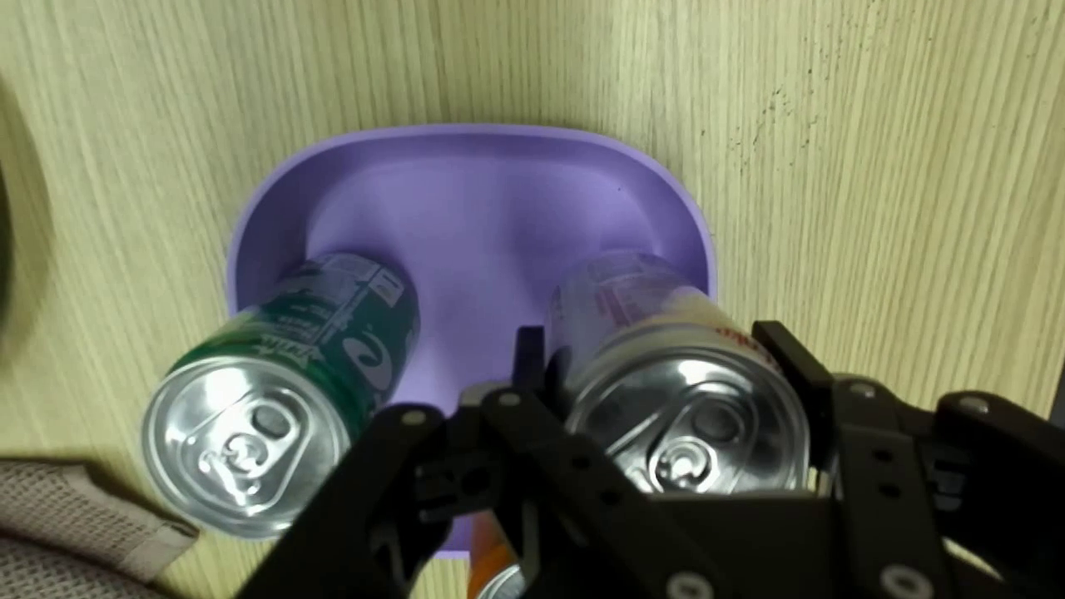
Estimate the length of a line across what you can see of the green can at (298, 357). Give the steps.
Actual span ≈ 10.3 cm
Edge pixels: (181, 511), (372, 261)
Span in the image = √((372 − 181)² + (511 − 261)²) = 315 px
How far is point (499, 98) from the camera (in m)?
0.23
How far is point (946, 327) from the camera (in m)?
0.27
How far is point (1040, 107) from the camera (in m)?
0.24
